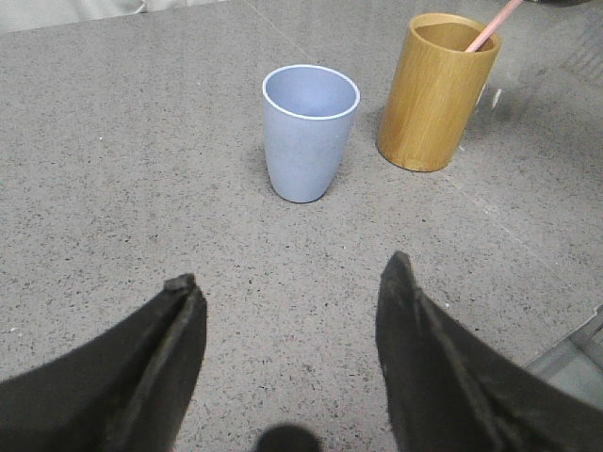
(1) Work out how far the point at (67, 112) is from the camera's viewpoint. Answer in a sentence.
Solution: It's 19.3 inches away.
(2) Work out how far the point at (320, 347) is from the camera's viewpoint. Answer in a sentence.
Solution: It's 13.0 inches away.
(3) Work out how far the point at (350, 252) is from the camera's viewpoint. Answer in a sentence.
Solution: It's 15.5 inches away.
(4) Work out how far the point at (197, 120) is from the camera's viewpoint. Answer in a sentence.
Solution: It's 19.8 inches away.
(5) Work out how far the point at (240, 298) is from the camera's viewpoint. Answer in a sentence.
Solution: It's 13.9 inches away.
